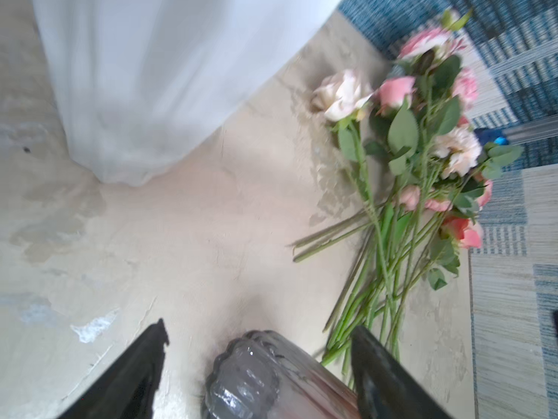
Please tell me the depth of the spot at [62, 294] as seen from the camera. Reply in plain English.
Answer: The estimated depth of the spot at [62, 294] from the camera is 16.5 cm.
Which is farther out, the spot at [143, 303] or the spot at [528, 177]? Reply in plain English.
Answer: For the spot at [143, 303] versus the spot at [528, 177], the deeper object is the spot at [528, 177].
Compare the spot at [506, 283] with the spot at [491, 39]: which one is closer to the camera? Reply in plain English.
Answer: Comparing the spot at [506, 283] with the spot at [491, 39], the nearer to the camera is the spot at [491, 39].
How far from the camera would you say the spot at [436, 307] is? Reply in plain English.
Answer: The spot at [436, 307] has a depth from the camera of 51.9 cm.
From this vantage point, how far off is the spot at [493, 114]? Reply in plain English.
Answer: The camera sees the spot at [493, 114] at a depth of 64.5 cm.
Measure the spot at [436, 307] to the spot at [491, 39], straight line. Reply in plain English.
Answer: Measured in 3D, the distance from the spot at [436, 307] to the spot at [491, 39] is 46.9 cm.
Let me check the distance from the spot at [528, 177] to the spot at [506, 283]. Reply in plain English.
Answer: Measured in 3D, the distance from the spot at [528, 177] to the spot at [506, 283] is 24.2 cm.
